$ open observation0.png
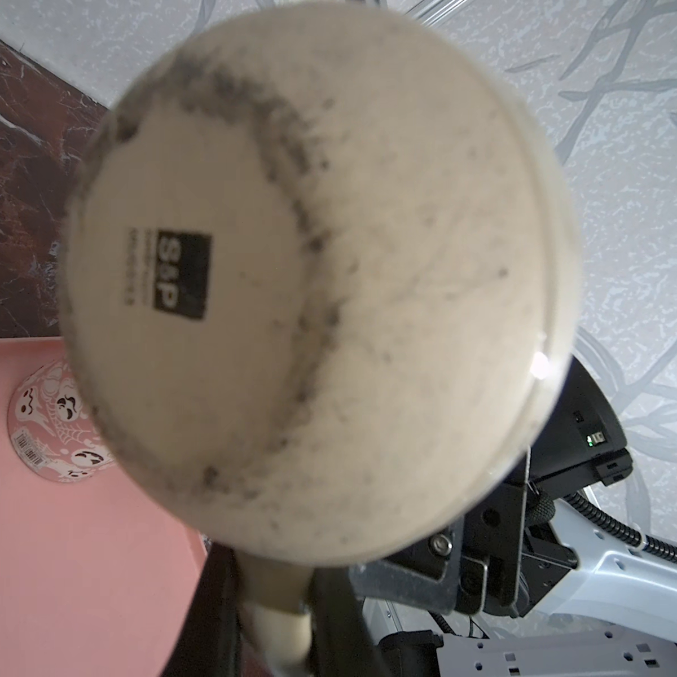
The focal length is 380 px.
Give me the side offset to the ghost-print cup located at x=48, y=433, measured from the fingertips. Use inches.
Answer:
Approximately 6.1 inches left.
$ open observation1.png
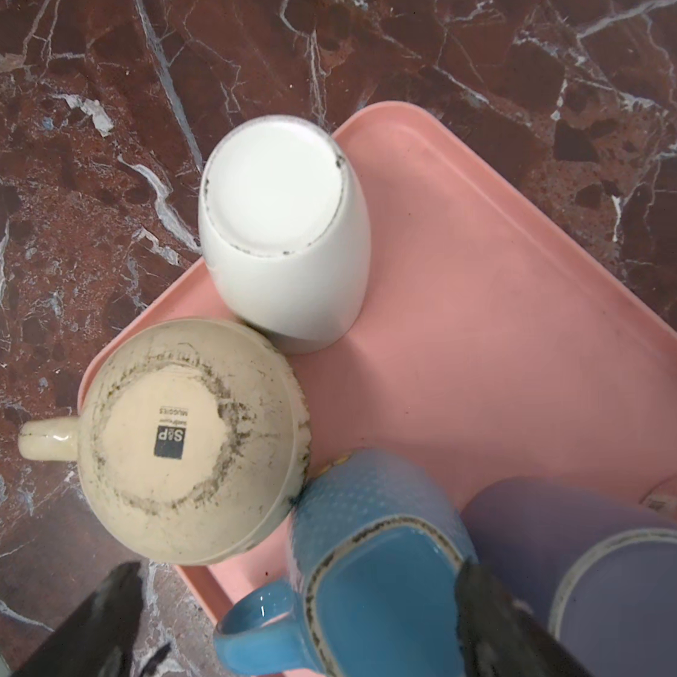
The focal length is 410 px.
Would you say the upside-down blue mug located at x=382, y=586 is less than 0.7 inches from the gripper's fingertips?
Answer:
no
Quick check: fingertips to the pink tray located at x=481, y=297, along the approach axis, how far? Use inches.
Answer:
About 6.3 inches along the axis.
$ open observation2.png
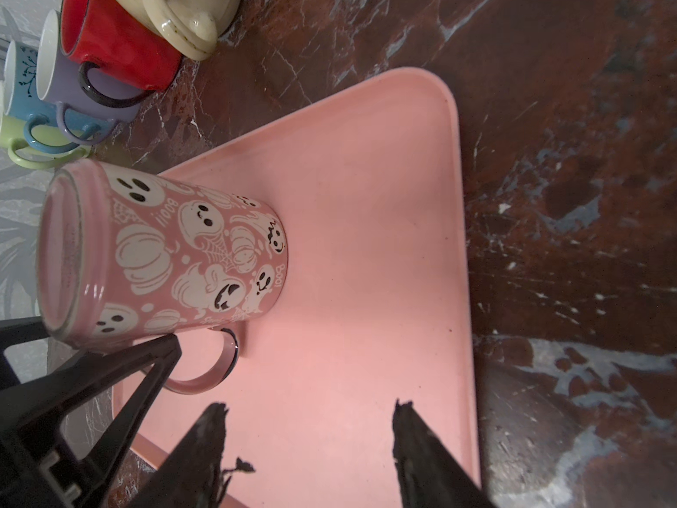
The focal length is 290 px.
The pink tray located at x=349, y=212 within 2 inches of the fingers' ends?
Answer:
no
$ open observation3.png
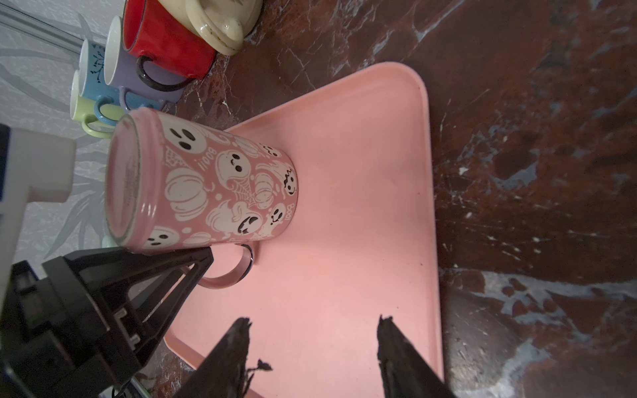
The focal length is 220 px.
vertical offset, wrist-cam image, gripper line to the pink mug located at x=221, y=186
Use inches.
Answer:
That's 1.2 inches up, gripper frame.
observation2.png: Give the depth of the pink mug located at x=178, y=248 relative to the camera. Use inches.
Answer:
Its depth is about 5.5 inches.
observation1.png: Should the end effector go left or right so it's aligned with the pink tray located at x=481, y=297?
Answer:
For the pink tray located at x=481, y=297, it's right.
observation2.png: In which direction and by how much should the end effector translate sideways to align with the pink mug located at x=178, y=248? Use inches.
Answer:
Roughly 2.5 inches left.
